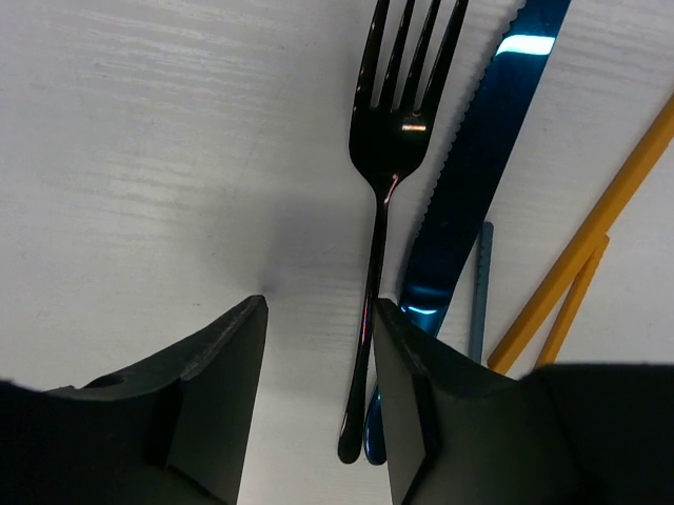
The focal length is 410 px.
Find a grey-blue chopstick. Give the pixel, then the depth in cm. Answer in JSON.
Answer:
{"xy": [478, 295], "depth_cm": 15.3}

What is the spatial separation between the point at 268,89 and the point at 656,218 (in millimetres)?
134

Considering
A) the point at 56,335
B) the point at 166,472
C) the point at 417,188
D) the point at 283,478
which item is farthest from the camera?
the point at 283,478

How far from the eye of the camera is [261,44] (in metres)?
0.107

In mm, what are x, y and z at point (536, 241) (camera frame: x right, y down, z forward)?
(71, -6, 142)

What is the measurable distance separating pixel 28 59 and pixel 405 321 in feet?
0.402

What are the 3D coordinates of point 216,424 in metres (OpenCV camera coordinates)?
(-0.025, 0.036, 0.088)

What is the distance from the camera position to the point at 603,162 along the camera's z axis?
0.126 m

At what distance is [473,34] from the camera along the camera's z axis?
0.106 meters

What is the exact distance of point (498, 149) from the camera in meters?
0.122

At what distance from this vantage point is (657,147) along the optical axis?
122mm

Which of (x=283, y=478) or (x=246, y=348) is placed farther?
(x=283, y=478)

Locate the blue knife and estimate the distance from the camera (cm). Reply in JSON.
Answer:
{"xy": [474, 158], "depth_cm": 12.3}

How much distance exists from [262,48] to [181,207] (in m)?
0.055

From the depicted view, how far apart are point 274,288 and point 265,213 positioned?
0.101 feet

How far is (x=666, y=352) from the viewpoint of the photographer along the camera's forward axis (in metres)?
0.174

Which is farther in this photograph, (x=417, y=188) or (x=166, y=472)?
(x=417, y=188)

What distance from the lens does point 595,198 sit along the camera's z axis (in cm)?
13.3

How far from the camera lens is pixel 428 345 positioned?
3.77 inches
